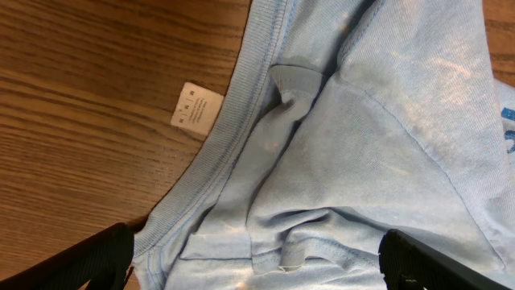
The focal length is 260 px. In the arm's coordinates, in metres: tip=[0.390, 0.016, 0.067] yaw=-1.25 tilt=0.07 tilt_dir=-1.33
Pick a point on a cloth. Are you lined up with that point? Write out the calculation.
Cloth: at (358, 148)
Going straight down, the gripper lands at: (249, 151)
Offset right in the picture ~ 0.059 m
Offset up in the picture ~ 0.008 m
Picture right, in the arm's axes = (cos(yaw), sin(yaw)) = (cos(-1.25), sin(-1.25)) = (0.315, -0.949)
Picture up, in the arm's axes = (-sin(yaw), cos(yaw)) = (0.949, 0.315)
Move = offset right * picture right + offset up * picture up = 0.059 * (0.315, -0.949) + 0.008 * (0.949, 0.315) = (0.026, -0.053) m
New position = tip + move = (0.390, 0.016) + (0.026, -0.053) = (0.416, -0.037) m
Length of the move = sqrt(0.026**2 + (-0.053)**2) = 0.059 m
Lined up (within 0.02 m)? 0.059 >= 0.02, so no
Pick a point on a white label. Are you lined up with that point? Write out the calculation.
White label: at (199, 105)
Going straight down, the gripper lands at: (249, 151)
Offset right in the picture ~ -0.028 m
Offset up in the picture ~ 0.027 m
Picture right, in the arm's axes = (cos(yaw), sin(yaw)) = (cos(-1.25), sin(-1.25)) = (0.315, -0.949)
Picture up, in the arm's axes = (-sin(yaw), cos(yaw)) = (0.949, 0.315)
Move = offset right * picture right + offset up * picture up = -0.028 * (0.315, -0.949) + 0.027 * (0.949, 0.315) = (0.017, 0.035) m
New position = tip + move = (0.390, 0.016) + (0.017, 0.035) = (0.407, 0.051) m
Length of the move = sqrt(0.017**2 + 0.035**2) = 0.039 m
Lined up (within 0.02 m)? 0.039 >= 0.02, so no
